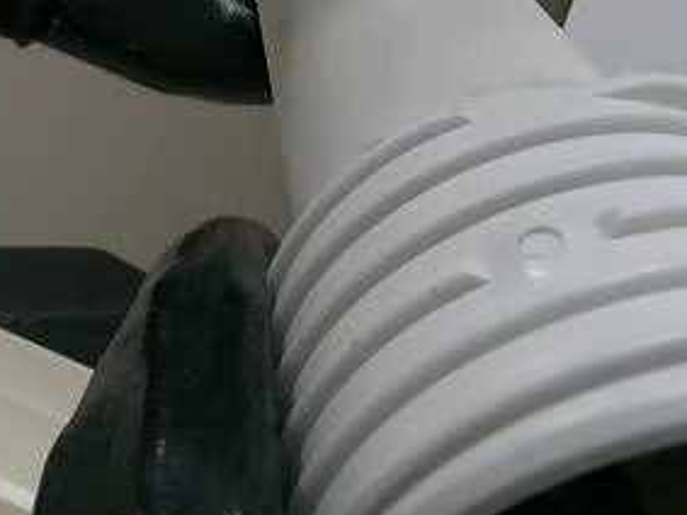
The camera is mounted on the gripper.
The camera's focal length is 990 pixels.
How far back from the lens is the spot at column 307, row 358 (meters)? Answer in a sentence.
The spot at column 307, row 358 lies at roughly 0.068 m from the camera.
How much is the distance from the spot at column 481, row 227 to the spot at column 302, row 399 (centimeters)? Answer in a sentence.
A string stretched from the spot at column 481, row 227 to the spot at column 302, row 399 would measure 1.6 cm.
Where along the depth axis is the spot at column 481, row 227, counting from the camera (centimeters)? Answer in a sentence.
Along the camera's viewing axis, the spot at column 481, row 227 is 6.4 cm out.
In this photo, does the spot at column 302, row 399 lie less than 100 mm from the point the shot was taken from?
Yep.
